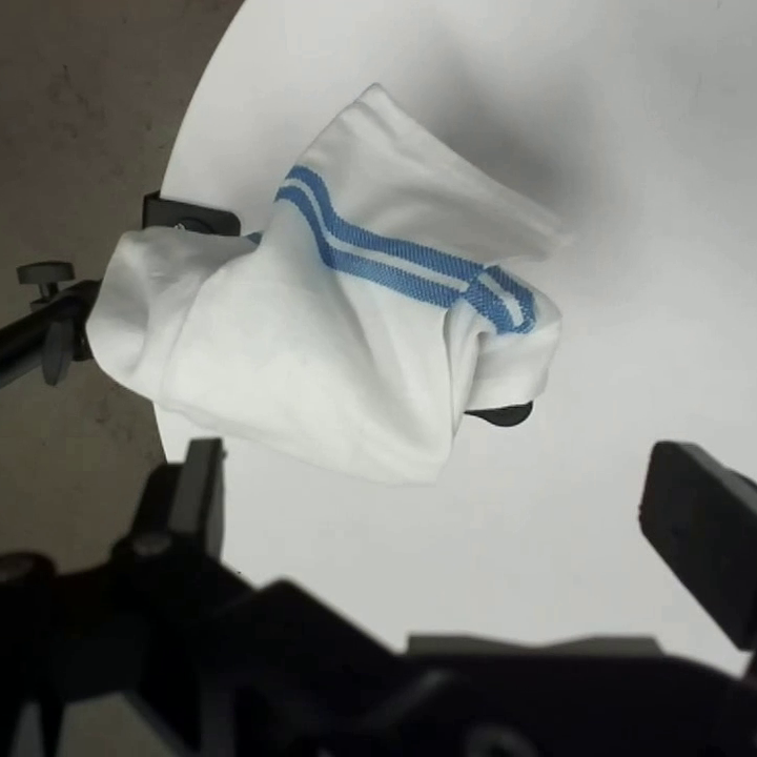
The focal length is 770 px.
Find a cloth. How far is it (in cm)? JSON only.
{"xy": [320, 334], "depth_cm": 35.1}
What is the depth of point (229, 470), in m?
0.72
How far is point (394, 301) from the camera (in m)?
0.34
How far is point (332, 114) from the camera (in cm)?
57.5
